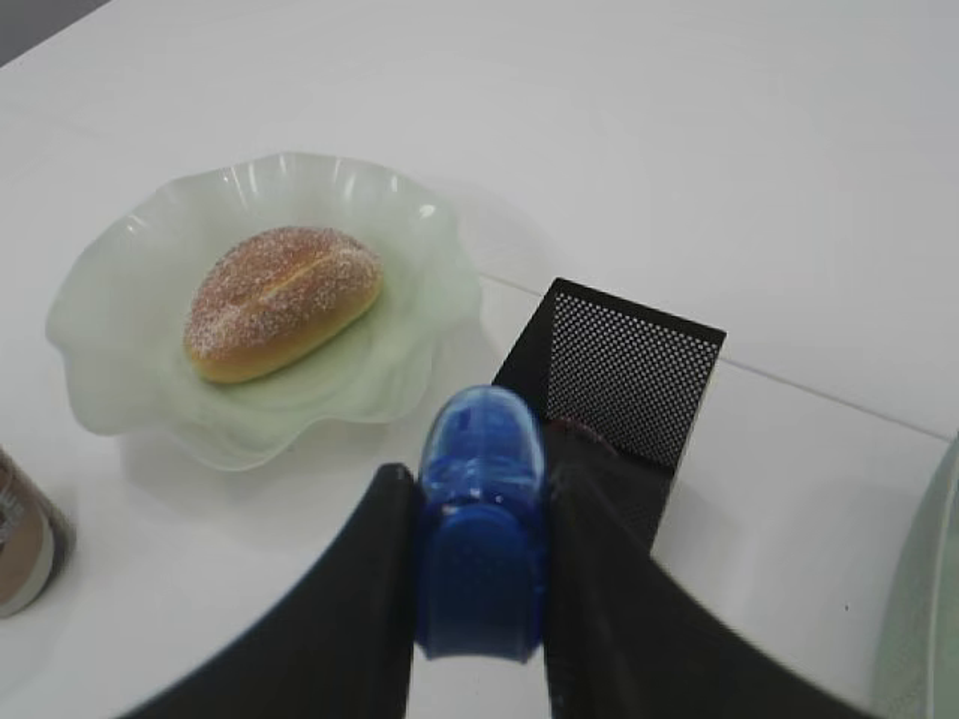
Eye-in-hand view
- 3D dist the pen holder located at [618, 406] to the blue pencil sharpener located at [480, 508]: 0.251 m
- breadth of the bread: 0.068 m
- bigger in real life the bread or the blue pencil sharpener: the bread
- true width of the blue pencil sharpener: 0.017 m
- camera depth of the bread: 0.375 m
- the bread located at [280, 300]–the plate located at [107, 322] distance: 0.100 m
